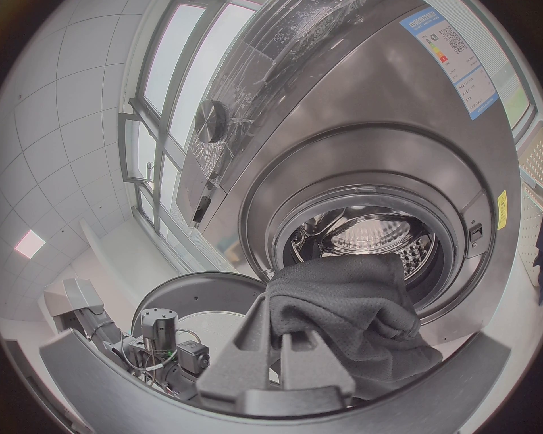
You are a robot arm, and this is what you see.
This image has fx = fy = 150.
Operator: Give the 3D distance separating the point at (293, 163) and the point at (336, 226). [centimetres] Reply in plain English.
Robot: Somewhere around 41.5 cm.
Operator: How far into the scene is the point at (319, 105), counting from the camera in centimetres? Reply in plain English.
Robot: It's 11.4 cm away.
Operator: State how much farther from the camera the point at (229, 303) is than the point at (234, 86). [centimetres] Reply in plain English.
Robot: 14.9 cm farther.
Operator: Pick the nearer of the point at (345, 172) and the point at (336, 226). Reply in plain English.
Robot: The point at (345, 172) sits closer.
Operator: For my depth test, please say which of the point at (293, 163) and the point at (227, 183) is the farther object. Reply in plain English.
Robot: That would be the point at (227, 183).
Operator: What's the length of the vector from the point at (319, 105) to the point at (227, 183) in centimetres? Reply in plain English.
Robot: Roughly 16.6 cm in a straight line.
